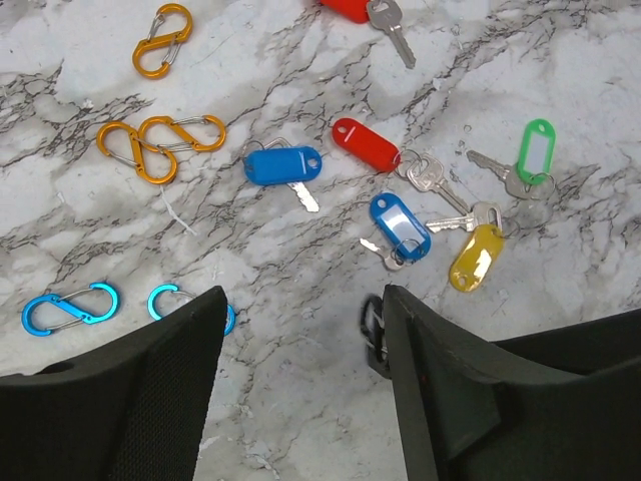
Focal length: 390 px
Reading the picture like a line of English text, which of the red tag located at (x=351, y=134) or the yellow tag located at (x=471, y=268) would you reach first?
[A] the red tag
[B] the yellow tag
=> A
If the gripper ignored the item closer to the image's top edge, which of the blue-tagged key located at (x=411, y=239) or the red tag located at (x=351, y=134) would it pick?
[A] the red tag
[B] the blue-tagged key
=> B
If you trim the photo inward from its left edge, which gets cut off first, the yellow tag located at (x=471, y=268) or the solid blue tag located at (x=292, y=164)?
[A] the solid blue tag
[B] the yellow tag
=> A
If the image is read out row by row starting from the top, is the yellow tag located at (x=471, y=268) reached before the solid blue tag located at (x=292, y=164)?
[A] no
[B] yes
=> A
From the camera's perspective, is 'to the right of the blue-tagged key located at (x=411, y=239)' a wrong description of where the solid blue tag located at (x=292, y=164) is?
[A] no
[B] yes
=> B
